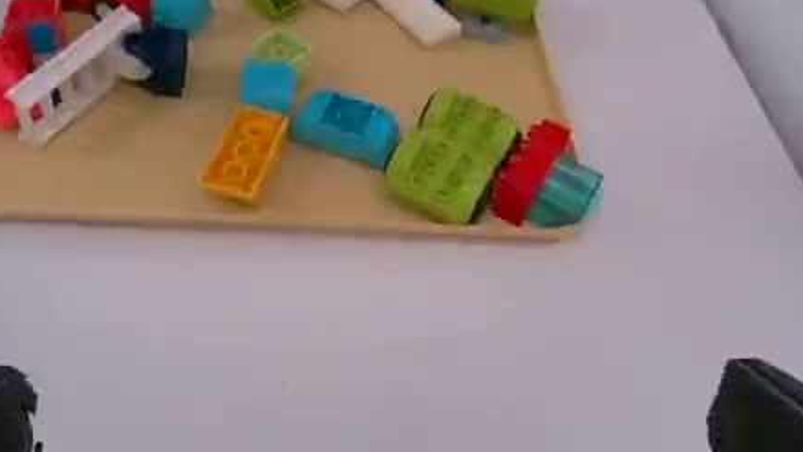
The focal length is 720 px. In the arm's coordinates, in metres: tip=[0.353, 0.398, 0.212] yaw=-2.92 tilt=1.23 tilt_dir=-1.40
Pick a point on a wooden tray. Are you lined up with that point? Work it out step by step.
Wooden tray: pixel (390, 226)
Where the gripper would land if it went straight down: below the picture
Error right in the picture ≈ 0.040 m
Error up in the picture ≈ 0.211 m
Picture right, in the arm's axes = (cos(yaw), sin(yaw)) = (cos(-2.92), sin(-2.92)) = (-0.976, -0.220)
Picture up, in the arm's axes = (-sin(yaw), cos(yaw)) = (0.220, -0.976)
Move = error right · picture right + error up · picture up = 0.040 · (-0.976, -0.220) + 0.211 · (0.220, -0.976) = (0.007, -0.215) m
New position = tip + move = (0.353, 0.398) + (0.007, -0.215) = (0.360, 0.183) m
Length of the move = √(0.007² + (-0.215)²) = 0.215 m
Lined up (within 0.02 m)? 0.215 ≥ 0.02, so no
